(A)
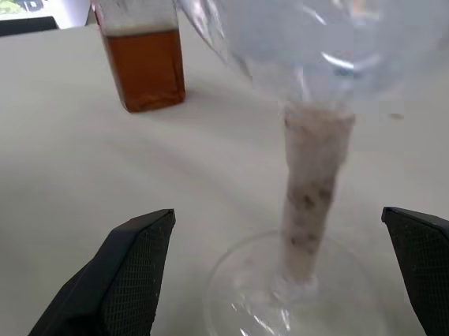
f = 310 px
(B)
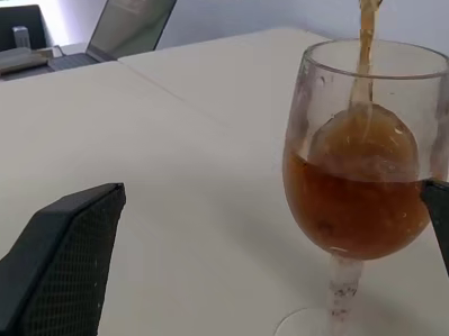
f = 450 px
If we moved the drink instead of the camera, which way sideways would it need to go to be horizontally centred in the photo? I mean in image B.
left
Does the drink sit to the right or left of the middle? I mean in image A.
left
